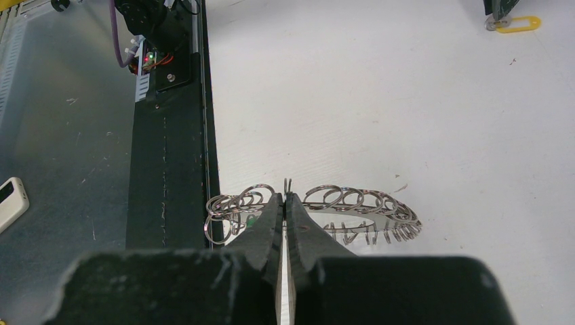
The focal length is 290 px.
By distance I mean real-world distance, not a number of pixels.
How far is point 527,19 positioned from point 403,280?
497 mm

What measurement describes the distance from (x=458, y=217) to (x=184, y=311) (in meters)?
0.35

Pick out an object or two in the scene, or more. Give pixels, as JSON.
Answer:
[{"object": "keyring", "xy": [367, 214]}]

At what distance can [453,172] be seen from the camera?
33.8cm

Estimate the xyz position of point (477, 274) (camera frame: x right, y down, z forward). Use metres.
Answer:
(0.021, 0.012, 0.032)

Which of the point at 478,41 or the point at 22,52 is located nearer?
the point at 478,41

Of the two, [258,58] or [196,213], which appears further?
[258,58]

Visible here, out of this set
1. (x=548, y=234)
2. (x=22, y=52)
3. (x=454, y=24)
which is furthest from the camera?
(x=22, y=52)

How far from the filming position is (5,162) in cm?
56.1

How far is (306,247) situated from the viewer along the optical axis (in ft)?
0.26

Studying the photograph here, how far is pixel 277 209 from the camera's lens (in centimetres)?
11.9

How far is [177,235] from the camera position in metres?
0.41

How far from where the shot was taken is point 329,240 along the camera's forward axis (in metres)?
0.09

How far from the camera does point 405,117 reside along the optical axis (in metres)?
0.38

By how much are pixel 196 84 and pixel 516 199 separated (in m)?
0.47

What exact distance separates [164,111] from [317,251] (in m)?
0.48

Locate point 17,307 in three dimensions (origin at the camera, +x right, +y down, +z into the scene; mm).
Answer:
(-408, 215, 440)

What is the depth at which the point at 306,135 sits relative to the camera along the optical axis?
15.96 inches
